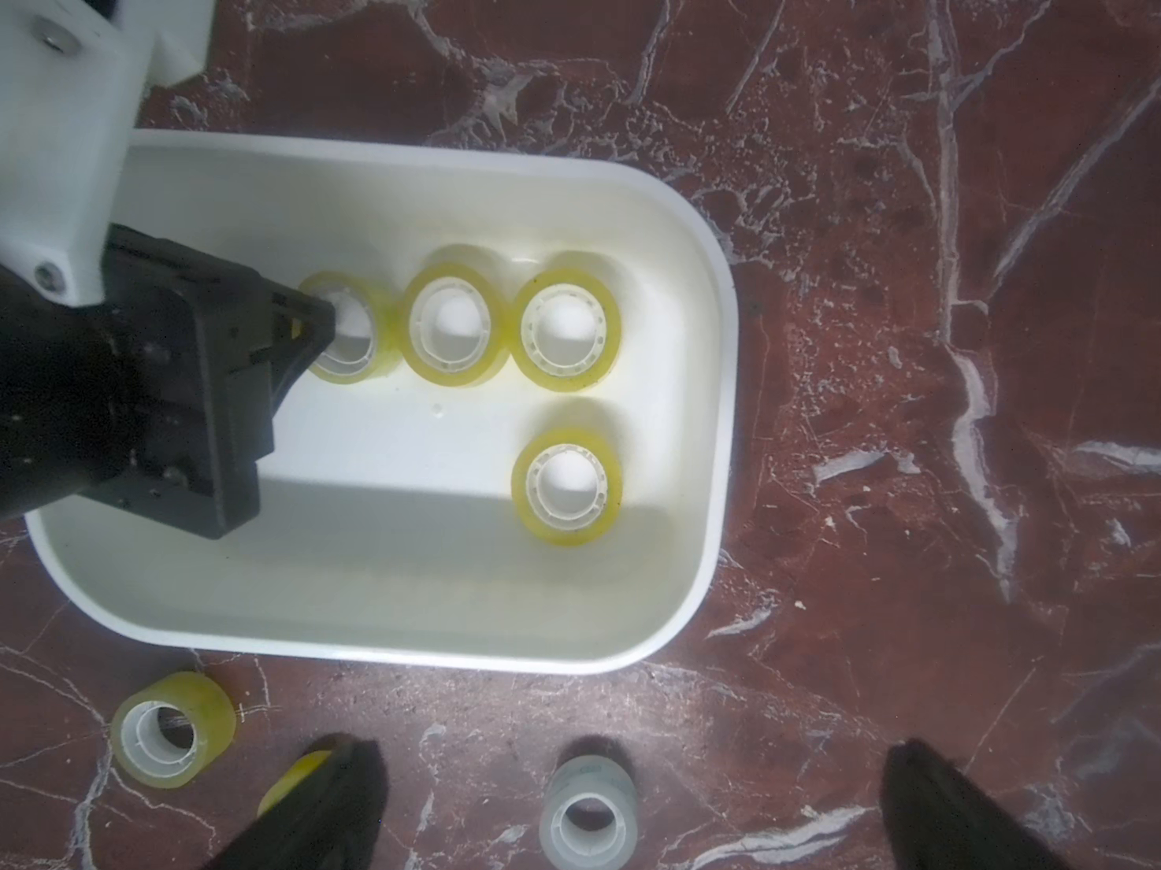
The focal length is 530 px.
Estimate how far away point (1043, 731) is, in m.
0.263
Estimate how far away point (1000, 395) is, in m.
0.246
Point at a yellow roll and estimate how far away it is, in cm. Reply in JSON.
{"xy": [162, 765], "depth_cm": 25.1}
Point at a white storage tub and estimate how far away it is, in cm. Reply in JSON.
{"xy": [387, 562], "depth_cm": 24.7}
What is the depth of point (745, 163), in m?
0.236
